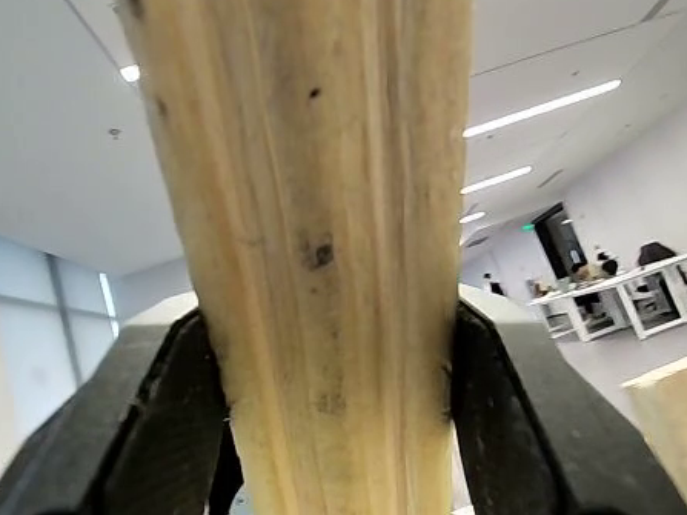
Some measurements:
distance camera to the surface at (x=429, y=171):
2.7 inches
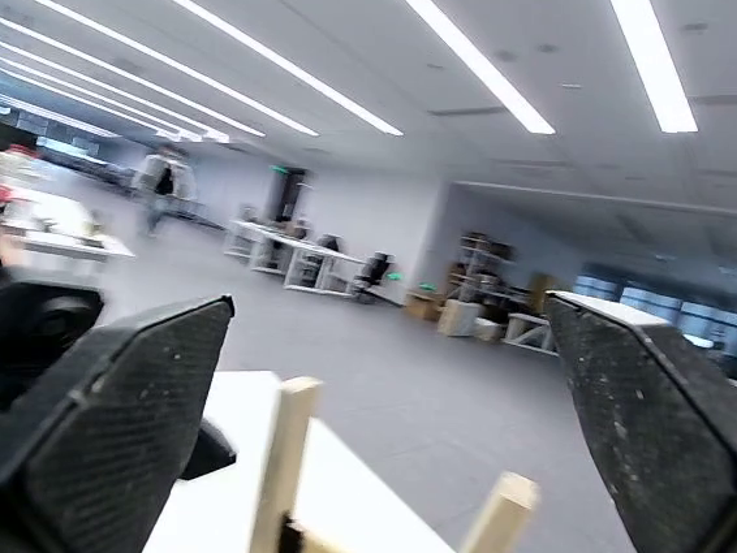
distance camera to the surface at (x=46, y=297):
7.9 inches
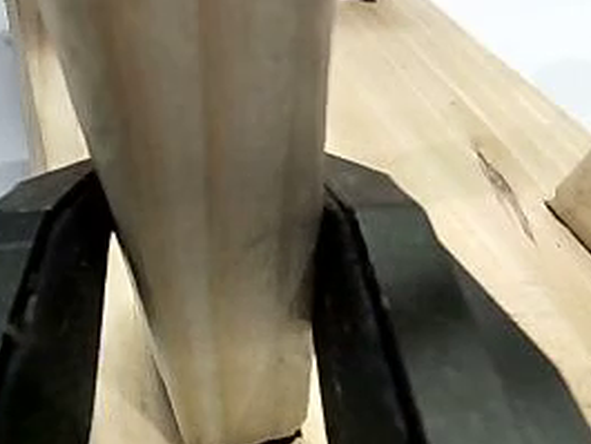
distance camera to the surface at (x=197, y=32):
2.3 inches
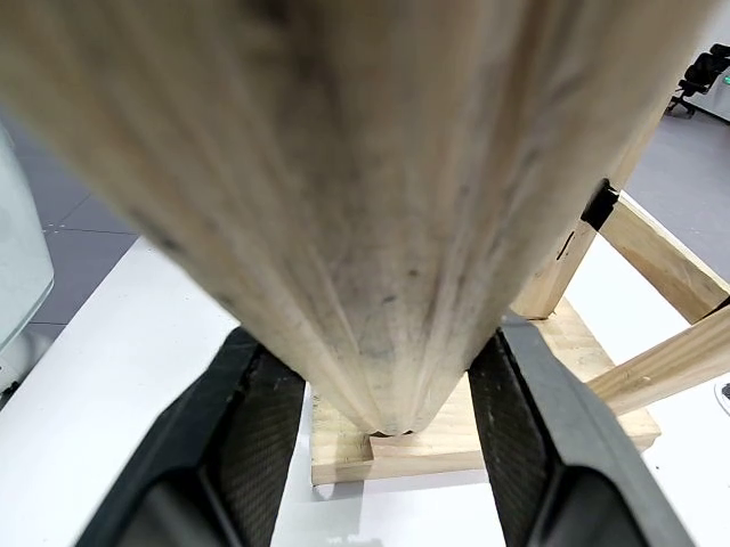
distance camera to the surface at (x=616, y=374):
7.6 inches
